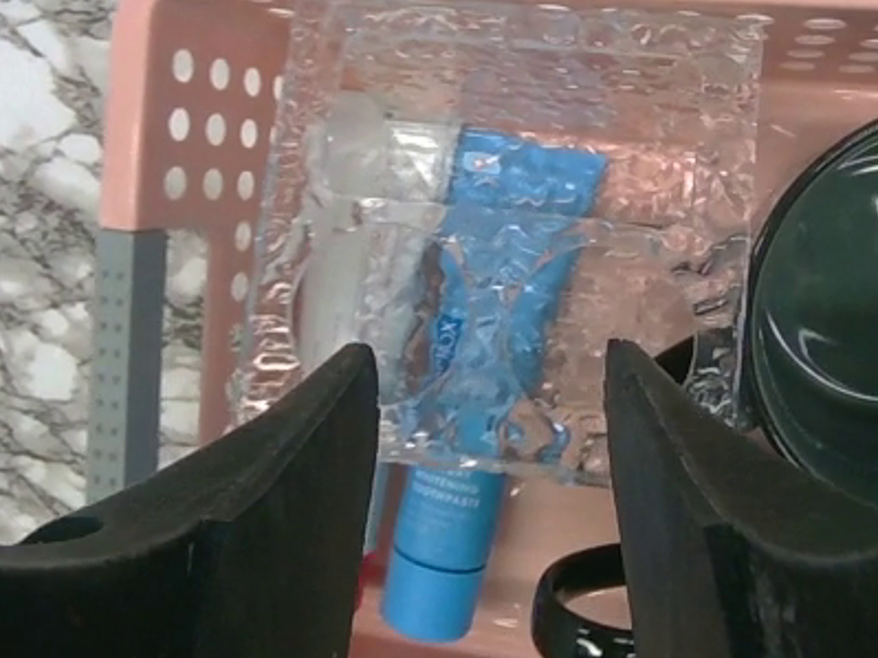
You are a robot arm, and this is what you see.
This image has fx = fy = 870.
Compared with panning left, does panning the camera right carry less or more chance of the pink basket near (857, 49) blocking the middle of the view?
more

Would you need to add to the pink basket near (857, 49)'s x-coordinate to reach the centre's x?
no

